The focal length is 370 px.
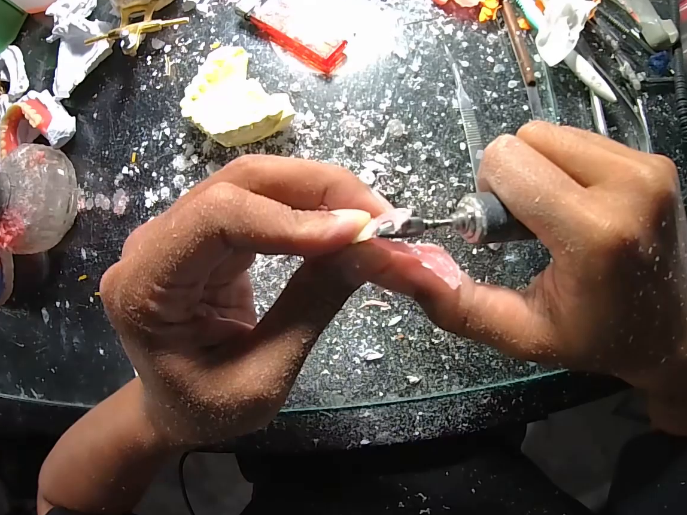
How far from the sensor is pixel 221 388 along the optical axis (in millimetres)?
104

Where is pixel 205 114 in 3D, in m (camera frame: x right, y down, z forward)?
(-0.081, -0.083, 0.192)

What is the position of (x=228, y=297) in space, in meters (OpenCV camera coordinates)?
(-0.047, 0.016, 0.144)

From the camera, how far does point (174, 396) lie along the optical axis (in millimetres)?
102

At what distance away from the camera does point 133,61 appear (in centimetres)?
20.9

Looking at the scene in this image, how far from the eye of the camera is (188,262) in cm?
9.0

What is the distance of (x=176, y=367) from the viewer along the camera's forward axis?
9.9cm

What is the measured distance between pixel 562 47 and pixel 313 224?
0.728 ft

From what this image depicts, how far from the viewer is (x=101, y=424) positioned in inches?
5.98

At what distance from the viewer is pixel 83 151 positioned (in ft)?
0.697

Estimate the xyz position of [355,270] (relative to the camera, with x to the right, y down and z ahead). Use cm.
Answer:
(0.3, 0.4, 10.9)

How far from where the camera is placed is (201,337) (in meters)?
0.108

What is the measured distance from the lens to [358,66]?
0.212 meters

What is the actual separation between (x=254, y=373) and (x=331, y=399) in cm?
13.2
